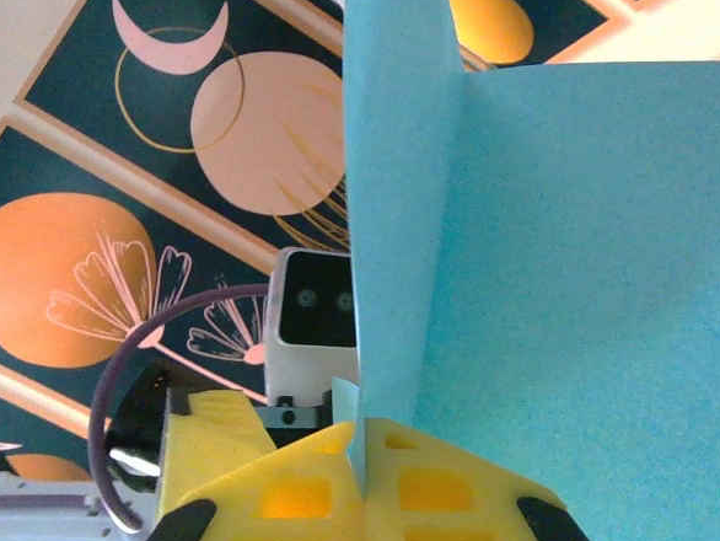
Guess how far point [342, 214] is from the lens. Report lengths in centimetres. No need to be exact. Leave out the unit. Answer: 77
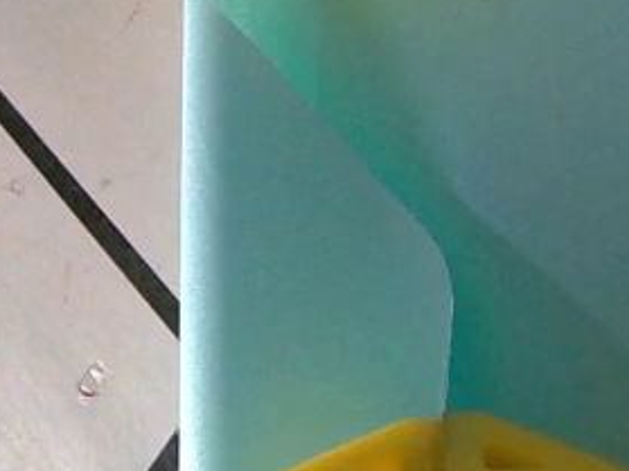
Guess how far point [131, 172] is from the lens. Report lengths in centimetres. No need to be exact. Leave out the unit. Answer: 14
